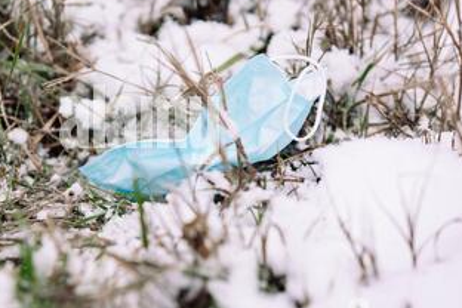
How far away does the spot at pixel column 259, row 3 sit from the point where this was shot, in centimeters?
I'd estimate 94.2 centimeters.

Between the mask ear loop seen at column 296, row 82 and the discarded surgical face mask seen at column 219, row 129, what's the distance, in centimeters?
Looks like 7.1 centimeters.

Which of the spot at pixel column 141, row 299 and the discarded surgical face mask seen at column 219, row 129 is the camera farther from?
The more distant is the discarded surgical face mask seen at column 219, row 129.

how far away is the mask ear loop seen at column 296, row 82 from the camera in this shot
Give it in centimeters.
Looks like 76.9 centimeters.

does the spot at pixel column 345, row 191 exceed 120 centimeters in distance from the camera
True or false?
false

